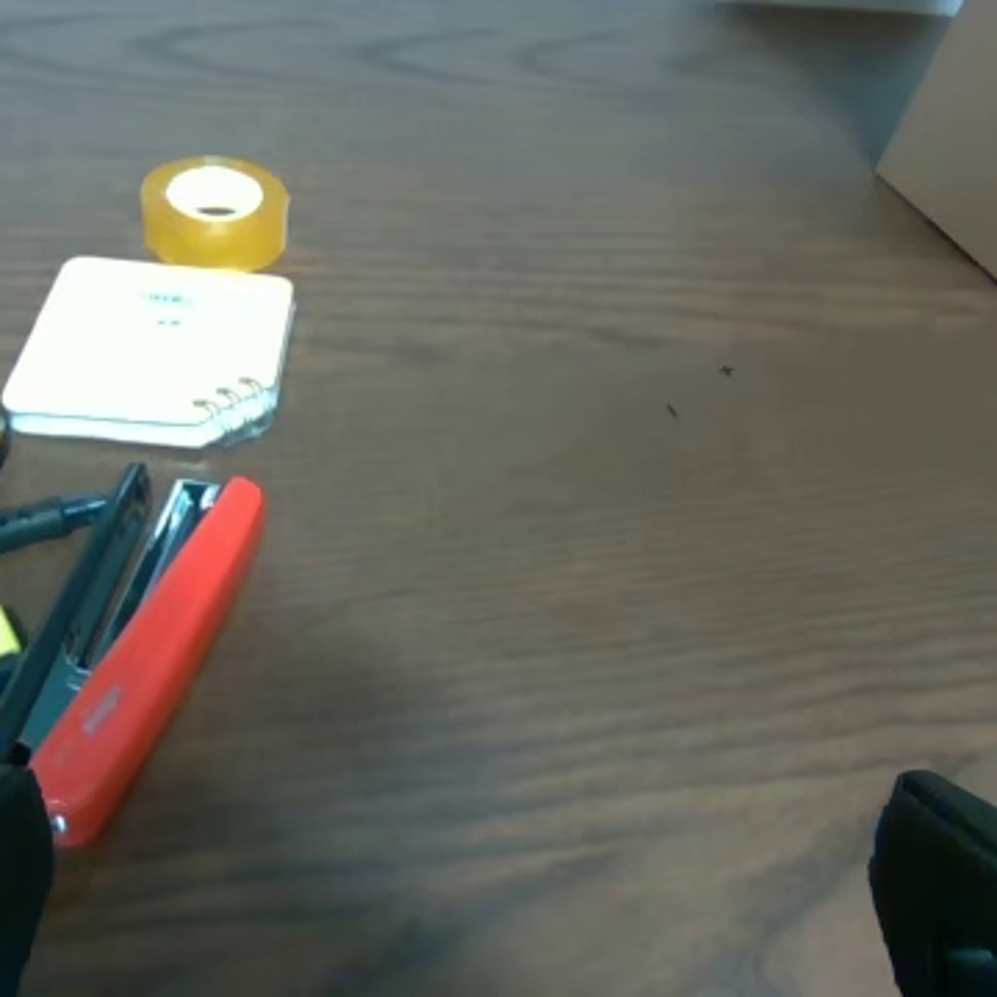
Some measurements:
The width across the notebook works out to 8 cm.
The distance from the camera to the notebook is 29 cm.
